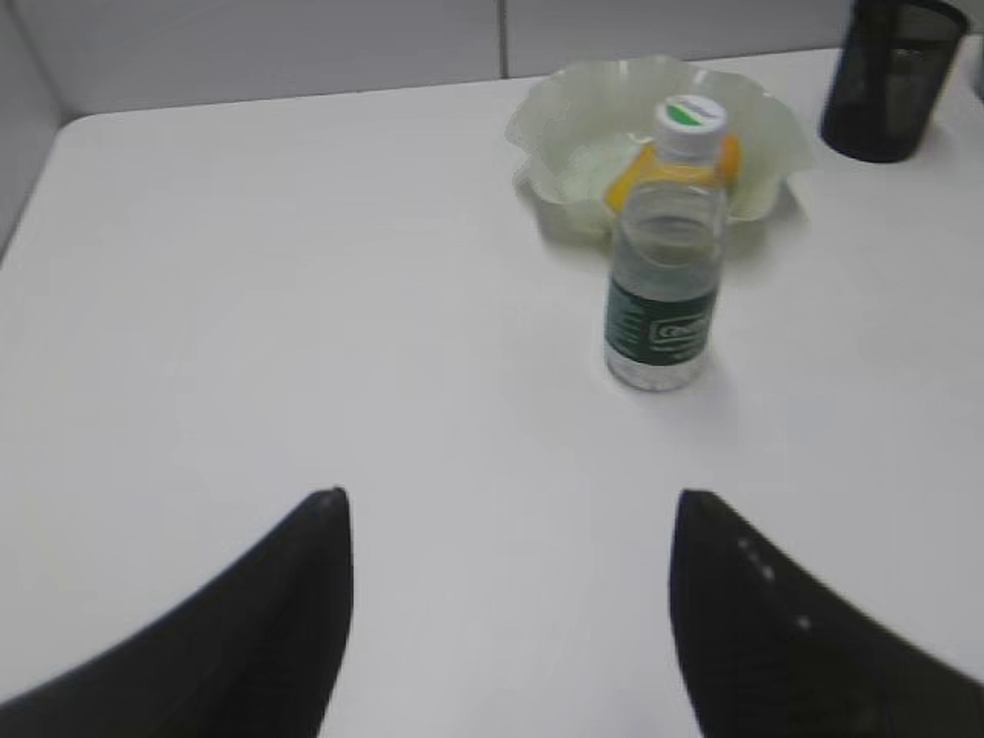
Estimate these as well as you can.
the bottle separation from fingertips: 28.2 cm
